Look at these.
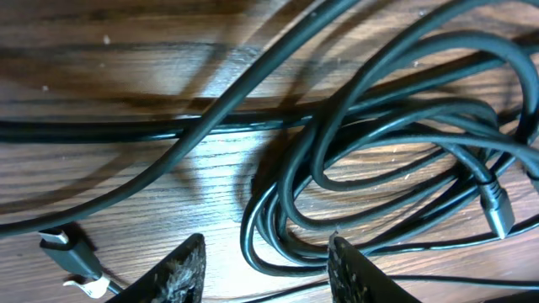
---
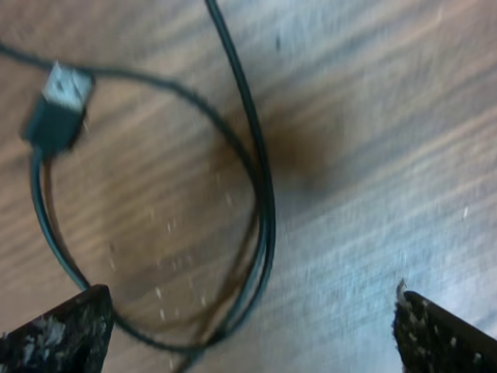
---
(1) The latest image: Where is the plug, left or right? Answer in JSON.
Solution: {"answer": "left"}
